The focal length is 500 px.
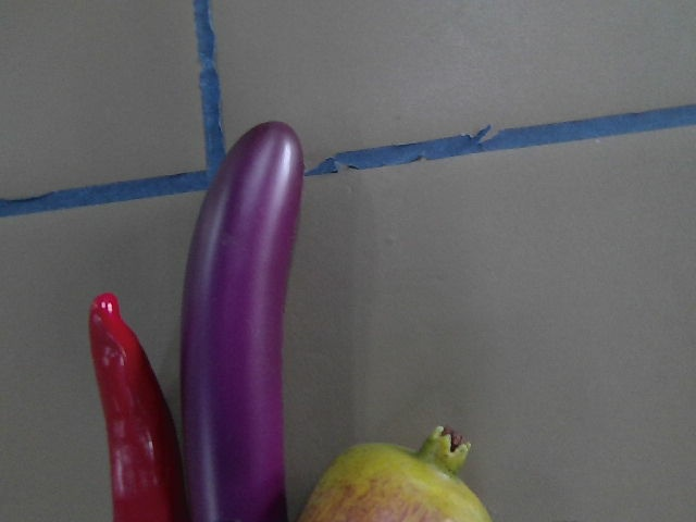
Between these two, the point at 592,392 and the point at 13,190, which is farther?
the point at 13,190

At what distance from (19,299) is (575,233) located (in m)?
0.283

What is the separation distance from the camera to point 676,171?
0.786 ft

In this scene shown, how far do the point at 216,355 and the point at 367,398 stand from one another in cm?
7.6

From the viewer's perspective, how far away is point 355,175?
0.830 ft

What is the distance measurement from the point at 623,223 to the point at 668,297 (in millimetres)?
40

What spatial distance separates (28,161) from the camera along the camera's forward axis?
270mm

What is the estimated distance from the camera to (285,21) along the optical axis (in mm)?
267

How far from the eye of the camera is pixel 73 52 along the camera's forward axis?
0.275 meters

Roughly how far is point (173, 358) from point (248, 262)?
7.6cm

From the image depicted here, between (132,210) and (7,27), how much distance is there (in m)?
0.134

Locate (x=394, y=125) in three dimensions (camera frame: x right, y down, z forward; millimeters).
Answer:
(23, -68, 254)

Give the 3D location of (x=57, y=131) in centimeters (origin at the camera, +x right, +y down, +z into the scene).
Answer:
(-15.7, -6.9, 27.0)

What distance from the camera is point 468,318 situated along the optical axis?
0.240m

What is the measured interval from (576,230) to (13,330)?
0.288 metres

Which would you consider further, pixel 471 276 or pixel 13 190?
pixel 13 190

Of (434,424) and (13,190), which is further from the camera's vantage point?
(13,190)

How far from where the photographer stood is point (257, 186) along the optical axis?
21.5cm

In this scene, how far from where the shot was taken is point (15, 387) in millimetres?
255

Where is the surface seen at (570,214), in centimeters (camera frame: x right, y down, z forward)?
(10.7, -2.1, 24.1)

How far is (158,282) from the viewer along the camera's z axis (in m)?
0.256
